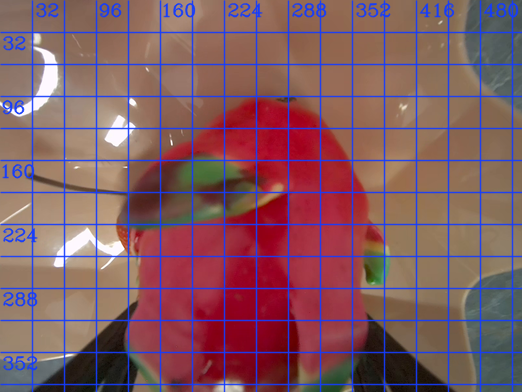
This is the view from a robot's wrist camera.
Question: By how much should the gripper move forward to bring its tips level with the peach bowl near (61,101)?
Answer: 2 inches

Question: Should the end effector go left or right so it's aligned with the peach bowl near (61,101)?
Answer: Left

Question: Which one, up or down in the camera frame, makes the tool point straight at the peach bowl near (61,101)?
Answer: Up

